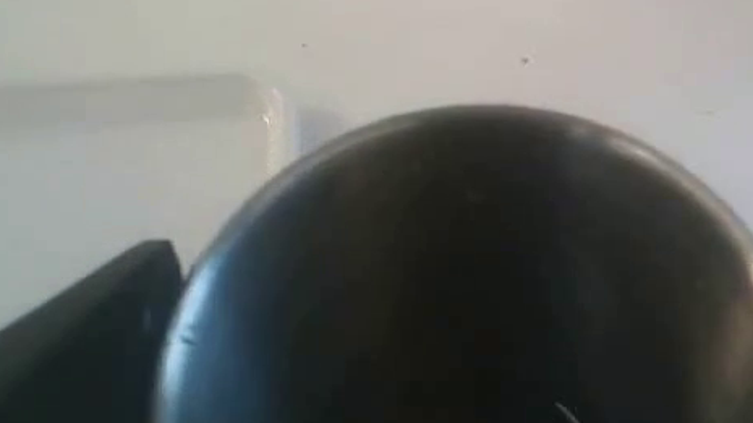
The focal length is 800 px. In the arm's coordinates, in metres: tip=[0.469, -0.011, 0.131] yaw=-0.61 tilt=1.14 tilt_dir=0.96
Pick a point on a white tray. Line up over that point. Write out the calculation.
White tray: pixel (120, 106)
Where the gripper would land: below the picture
Error right in the picture ≈ -0.136 m
Error up in the picture ≈ 0.163 m
Picture right, in the arm's axes = (cos(yaw), sin(yaw)) = (cos(-0.61), sin(-0.61)) = (0.820, -0.573)
Picture up, in the arm's axes = (-sin(yaw), cos(yaw)) = (0.573, 0.820)
Move = error right × picture right + error up × picture up = -0.136 × (0.820, -0.573) + 0.163 × (0.573, 0.820) = (-0.018, 0.212) m
Target = tip + move = (0.469, -0.011) + (-0.018, 0.212) = (0.451, 0.201) m
Length of the move = √((-0.018)² + 0.212²) = 0.213 m
Lined up before the move (within 0.02 m)? 0.213 ≥ 0.02, so no
